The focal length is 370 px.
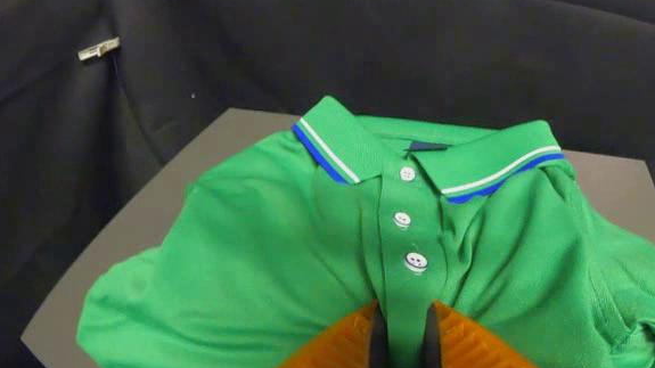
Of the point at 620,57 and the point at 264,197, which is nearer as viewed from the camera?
the point at 264,197

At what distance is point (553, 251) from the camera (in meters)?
0.157

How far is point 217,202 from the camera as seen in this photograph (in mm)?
209

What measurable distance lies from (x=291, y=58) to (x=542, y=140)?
669 millimetres

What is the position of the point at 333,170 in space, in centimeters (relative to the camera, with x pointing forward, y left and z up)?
(23.1, -0.3, 1.0)

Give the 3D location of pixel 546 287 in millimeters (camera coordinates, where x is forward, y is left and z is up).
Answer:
(144, -99, -59)

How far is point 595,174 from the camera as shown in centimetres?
23.4

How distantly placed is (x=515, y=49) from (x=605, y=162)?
0.462 metres

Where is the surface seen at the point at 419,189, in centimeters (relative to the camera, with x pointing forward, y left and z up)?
(21.6, -5.5, -0.4)

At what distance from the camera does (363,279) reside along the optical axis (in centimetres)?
17.4

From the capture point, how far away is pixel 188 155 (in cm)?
33.5

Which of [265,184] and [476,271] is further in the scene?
[265,184]

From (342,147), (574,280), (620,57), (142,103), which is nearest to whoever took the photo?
(574,280)

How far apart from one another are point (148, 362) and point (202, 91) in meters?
0.926

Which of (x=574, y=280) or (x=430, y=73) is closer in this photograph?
(x=574, y=280)

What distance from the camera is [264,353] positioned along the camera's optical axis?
0.468 feet

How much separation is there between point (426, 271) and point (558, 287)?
65mm

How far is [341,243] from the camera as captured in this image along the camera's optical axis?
0.192 metres

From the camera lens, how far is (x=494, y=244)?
0.579ft

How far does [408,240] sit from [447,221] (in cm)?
2.8

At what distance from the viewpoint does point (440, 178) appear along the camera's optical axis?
21.3cm

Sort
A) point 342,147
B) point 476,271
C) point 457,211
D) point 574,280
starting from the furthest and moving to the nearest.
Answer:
point 342,147
point 457,211
point 476,271
point 574,280

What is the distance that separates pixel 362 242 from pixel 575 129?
28.58 inches
